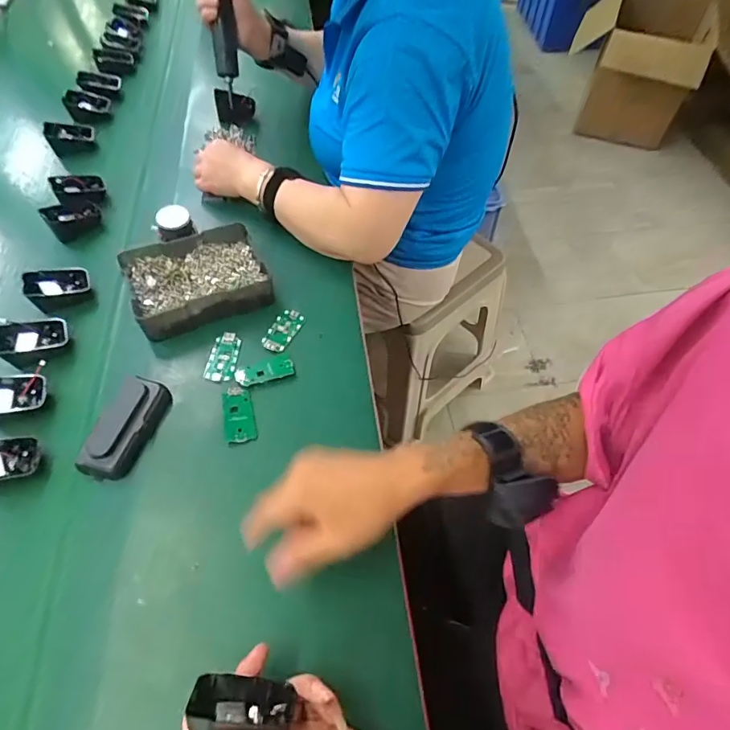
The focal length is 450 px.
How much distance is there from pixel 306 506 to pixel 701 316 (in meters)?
0.298

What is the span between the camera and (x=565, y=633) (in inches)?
14.83

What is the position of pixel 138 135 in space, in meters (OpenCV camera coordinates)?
(-0.403, -0.409, 0.801)

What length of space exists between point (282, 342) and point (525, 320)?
3.656ft

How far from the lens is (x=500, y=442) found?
0.395 metres

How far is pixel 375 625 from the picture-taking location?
0.395m

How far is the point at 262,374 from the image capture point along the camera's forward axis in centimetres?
51.2

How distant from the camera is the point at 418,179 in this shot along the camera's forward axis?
0.547m

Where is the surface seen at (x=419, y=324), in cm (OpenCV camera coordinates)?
(10.7, -8.0, 89.0)

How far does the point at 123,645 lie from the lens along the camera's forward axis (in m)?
0.357

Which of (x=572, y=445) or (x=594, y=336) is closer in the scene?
(x=572, y=445)

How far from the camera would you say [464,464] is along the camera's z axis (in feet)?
1.216

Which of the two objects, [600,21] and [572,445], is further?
[600,21]

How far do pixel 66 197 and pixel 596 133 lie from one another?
2044 millimetres

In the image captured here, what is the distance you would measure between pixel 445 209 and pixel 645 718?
23.87 inches

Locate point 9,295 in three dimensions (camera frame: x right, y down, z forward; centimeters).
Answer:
(-45.3, -8.9, 57.3)

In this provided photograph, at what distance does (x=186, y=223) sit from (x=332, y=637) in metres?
0.529

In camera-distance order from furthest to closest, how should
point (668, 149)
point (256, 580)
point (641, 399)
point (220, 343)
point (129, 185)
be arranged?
point (668, 149) > point (129, 185) > point (220, 343) > point (256, 580) > point (641, 399)

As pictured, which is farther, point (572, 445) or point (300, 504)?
point (572, 445)

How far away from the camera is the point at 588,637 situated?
33.9cm

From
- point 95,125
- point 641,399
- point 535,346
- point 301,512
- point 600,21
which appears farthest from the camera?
point 600,21

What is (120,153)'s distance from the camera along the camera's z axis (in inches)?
30.19

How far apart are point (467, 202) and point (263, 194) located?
305 mm
